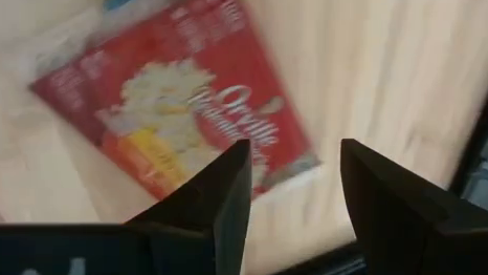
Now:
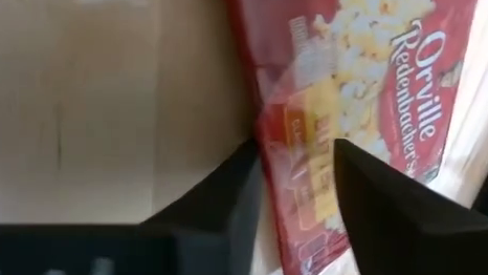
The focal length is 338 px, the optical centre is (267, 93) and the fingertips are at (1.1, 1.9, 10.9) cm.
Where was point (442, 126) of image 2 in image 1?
[289, 135]
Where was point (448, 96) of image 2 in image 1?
[279, 116]
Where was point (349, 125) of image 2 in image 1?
[179, 146]
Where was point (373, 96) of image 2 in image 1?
[191, 130]
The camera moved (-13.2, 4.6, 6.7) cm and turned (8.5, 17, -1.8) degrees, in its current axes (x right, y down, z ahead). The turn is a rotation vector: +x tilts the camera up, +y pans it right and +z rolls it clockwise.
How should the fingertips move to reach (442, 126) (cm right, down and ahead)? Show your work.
Match in image 1: (289, 135)
Lens distortion: small
With the camera's turn undone = (289, 135) rotated by (-8.5, -17, 1.8) degrees = (184, 189)
Disparity in x = 184 - 442 = -258 px
Pixels from centre = 184 - 267 = -83 px
Depth = (focal length × move right - pixels from centre × move ahead) / disparity = (338 × (-13.2) - (-83) × 6.7) / (-258) = (-4461.6 - (-556.1)) / (-258) = -3905.5 / (-258) = 15.1 cm
Right of the camera = (x - centre x) × depth / focal length = (442 - 267) × 15.1 / 338 = 7.8 cm
Down from the camera = (y - centre y) × depth / focal length = (126 - 93) × 15.1 / 338 = 1.5 cm
From the fingertips = (right, down, depth) - fingertips = (7.8, 1.5, 15.1) - (1.1, 1.9, 10.9) = (6.7, -0.4, 4.2) cm
If I closed now, would that point be between the fingertips? no
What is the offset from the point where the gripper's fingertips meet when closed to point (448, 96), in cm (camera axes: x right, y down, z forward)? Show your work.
Match in image 1: (279, 116)
Lens distortion: small
With the camera's turn undone = (279, 116) rotated by (-8.5, -17, 1.8) degrees = (174, 168)
Disparity in x = 174 - 448 = -274 px
Pixels from centre = 174 - 267 = -93 px
Depth = (focal length × move right - pixels from centre × move ahead) / disparity = (338 × (-13.2) - (-93) × 6.7) / (-274) = (-4461.6 - (-623.1)) / (-274) = -3838.5 / (-274) = 14.0 cm
Right of the camera = (x - centre x) × depth / focal length = (448 - 267) × 14.0 / 338 = 7.5 cm
Down from the camera = (y - centre y) × depth / focal length = (96 - 93) × 14.0 / 338 = 0.1 cm
From the fingertips = (right, down, depth) - fingertips = (7.5, 0.1, 14.0) - (1.1, 1.9, 10.9) = (6.4, -1.8, 3.1) cm
If I closed now, would that point be between the fingertips? no
